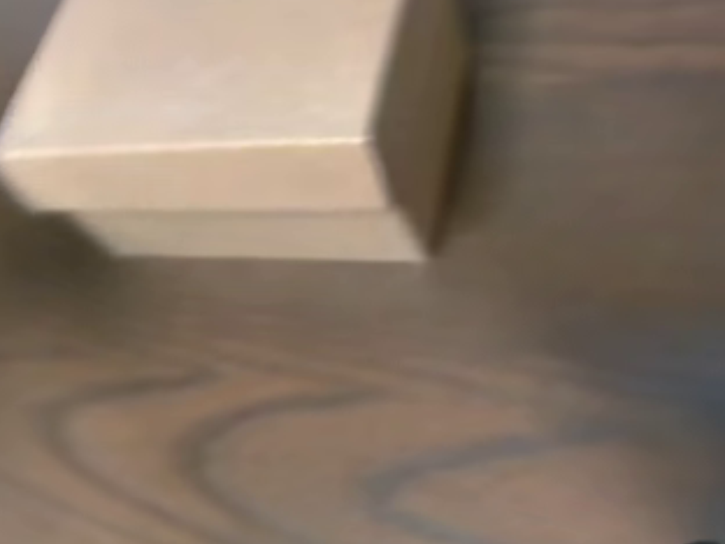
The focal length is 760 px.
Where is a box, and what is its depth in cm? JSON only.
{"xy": [231, 119], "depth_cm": 31.0}
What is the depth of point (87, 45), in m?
0.368
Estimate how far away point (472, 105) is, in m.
0.398
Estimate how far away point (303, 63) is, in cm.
31.1
